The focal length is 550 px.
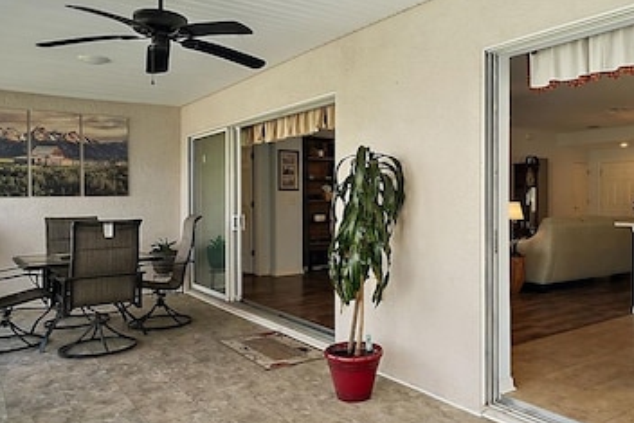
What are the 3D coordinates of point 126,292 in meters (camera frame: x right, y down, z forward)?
(-1.57, 0.68, 4.86)

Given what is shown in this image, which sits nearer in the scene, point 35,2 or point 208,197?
point 35,2

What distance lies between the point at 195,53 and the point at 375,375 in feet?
10.2

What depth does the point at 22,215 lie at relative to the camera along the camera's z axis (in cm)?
691

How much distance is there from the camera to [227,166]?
6797 mm

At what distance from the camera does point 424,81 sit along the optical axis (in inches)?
140

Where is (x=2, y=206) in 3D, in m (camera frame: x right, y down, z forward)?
(-3.57, -0.07, 6.80)

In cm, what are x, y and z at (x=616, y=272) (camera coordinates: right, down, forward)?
(436, 89, 749)

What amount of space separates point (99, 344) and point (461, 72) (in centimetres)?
389

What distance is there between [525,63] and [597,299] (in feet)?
9.95

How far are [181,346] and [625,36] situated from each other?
414 cm

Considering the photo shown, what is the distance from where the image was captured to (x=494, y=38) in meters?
3.06

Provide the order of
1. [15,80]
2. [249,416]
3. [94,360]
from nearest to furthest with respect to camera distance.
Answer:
[249,416], [94,360], [15,80]

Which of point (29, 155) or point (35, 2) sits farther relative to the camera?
point (29, 155)

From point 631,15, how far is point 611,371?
2511 millimetres

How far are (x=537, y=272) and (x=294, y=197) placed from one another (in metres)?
4.12

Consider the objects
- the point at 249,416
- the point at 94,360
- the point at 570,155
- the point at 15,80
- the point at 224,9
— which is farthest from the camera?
the point at 570,155

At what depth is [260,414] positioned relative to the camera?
3.32 m

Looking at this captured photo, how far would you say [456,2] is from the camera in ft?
10.9

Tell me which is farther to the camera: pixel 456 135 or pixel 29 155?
pixel 29 155

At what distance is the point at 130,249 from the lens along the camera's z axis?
4829 mm

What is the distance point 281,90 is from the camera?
5.29 meters

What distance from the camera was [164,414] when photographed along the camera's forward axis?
3.39 meters
